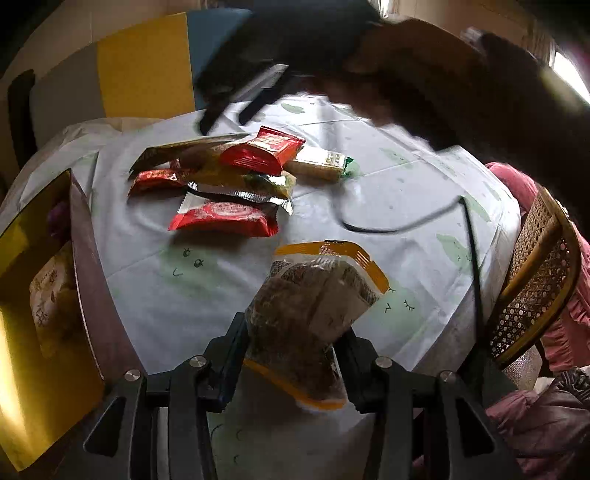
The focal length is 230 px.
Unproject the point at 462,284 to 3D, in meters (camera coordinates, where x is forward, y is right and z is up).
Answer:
(0.177, 0.174, -0.027)

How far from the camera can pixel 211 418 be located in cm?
10.2

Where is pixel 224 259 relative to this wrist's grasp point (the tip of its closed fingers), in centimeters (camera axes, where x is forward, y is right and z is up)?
(3.7, -4.9, 3.4)

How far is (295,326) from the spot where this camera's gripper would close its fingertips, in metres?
0.038

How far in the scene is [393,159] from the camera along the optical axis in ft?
1.024

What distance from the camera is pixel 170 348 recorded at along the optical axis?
0.400 ft

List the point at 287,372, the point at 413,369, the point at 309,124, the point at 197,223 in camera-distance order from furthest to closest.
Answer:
the point at 309,124 → the point at 197,223 → the point at 413,369 → the point at 287,372

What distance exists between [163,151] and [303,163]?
0.166m

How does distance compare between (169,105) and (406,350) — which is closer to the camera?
(406,350)

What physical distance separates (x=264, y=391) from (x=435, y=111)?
0.655 feet

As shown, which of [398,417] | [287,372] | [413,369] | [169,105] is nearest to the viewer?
[398,417]

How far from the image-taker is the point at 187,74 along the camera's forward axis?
60.6 centimetres

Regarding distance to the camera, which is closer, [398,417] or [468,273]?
[398,417]

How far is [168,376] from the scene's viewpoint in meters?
0.070

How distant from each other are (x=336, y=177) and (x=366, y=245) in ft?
0.308

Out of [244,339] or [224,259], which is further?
[224,259]

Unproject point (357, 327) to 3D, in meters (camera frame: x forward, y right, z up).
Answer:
(0.147, 0.047, -0.048)

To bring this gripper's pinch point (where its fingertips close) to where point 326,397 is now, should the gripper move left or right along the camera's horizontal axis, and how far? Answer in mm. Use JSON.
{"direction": "right", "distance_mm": 18}

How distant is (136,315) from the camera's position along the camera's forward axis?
13.0 cm

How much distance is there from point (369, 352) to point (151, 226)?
199 mm

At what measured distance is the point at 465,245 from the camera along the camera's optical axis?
211mm

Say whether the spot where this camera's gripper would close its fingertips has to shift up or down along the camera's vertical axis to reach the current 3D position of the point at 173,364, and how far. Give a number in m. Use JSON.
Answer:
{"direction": "down", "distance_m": 0.031}

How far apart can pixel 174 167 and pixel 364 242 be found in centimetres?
21.9

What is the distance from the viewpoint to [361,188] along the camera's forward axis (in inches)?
9.69

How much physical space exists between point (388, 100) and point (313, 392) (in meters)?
0.173

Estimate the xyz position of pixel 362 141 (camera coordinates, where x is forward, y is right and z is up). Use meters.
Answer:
(0.336, 0.125, 0.197)

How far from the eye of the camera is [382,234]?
0.667ft
